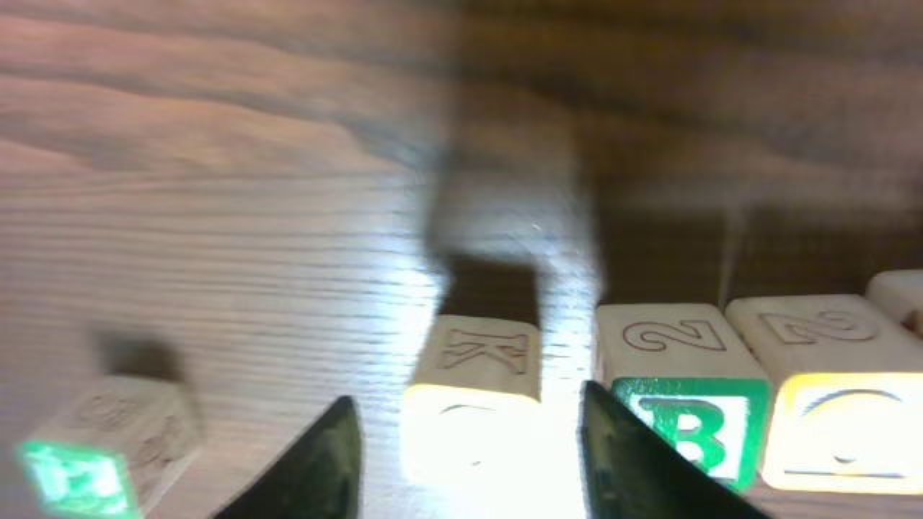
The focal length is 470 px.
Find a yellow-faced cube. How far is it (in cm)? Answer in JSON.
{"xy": [469, 404], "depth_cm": 10.0}
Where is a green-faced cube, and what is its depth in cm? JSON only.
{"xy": [681, 369], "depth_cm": 9.3}
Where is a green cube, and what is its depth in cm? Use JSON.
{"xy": [707, 413], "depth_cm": 9.2}
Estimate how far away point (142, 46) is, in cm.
11.4
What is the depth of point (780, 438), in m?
0.093
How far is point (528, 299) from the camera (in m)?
0.124
